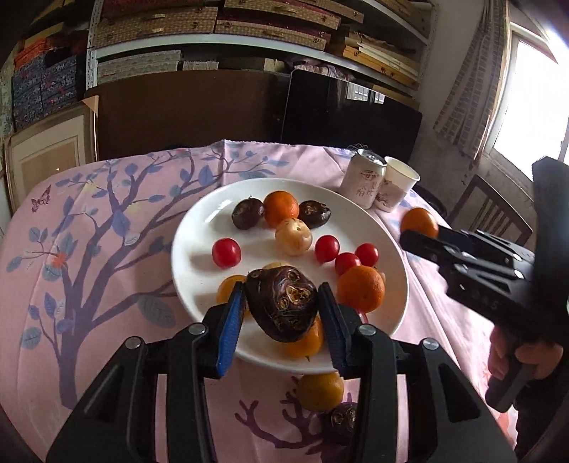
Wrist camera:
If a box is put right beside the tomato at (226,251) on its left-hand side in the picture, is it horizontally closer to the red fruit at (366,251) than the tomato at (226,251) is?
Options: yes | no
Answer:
no
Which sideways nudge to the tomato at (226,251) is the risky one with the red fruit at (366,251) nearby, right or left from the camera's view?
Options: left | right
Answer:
right
